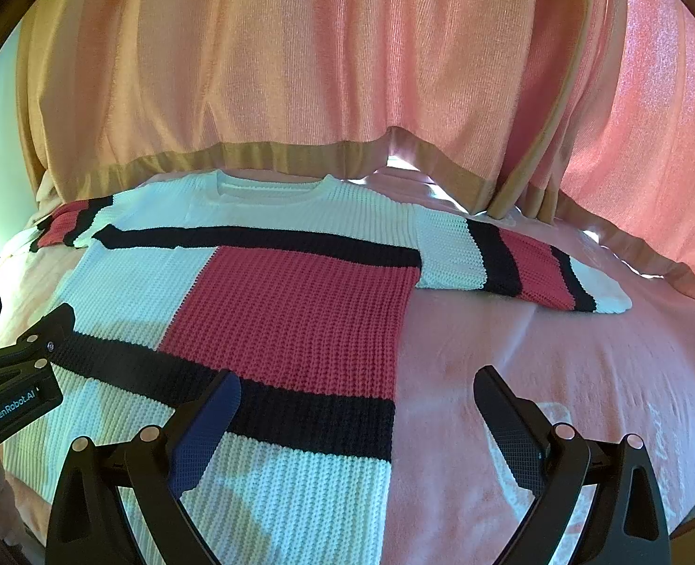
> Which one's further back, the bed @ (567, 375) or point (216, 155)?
Point (216, 155).
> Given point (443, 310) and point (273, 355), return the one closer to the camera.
Point (273, 355).
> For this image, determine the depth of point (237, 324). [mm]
Approximately 248 millimetres.
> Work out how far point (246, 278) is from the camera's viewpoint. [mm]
Approximately 293 millimetres.
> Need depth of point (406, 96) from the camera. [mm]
Approximately 409 millimetres.
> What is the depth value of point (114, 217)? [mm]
Approximately 373 millimetres.
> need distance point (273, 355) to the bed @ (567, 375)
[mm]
Approximately 298 millimetres.
